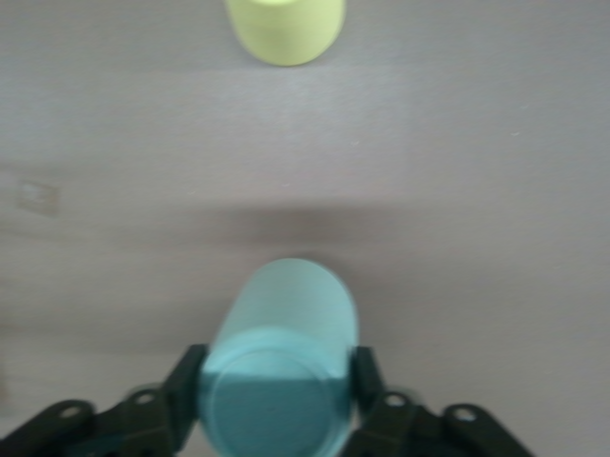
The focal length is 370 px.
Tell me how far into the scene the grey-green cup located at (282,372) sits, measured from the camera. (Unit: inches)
Approximately 5.0 inches.

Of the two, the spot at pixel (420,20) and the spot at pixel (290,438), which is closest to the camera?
The spot at pixel (290,438).

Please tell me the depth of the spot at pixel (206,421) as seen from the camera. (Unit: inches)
Approximately 5.1 inches.

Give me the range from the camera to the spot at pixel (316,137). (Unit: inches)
Approximately 10.2 inches.

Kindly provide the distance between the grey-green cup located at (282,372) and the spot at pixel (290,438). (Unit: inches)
Approximately 1.0 inches.

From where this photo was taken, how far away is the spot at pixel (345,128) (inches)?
Approximately 10.1 inches.

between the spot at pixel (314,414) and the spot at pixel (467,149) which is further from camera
The spot at pixel (467,149).

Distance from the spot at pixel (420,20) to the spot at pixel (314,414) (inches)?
Approximately 9.6 inches.

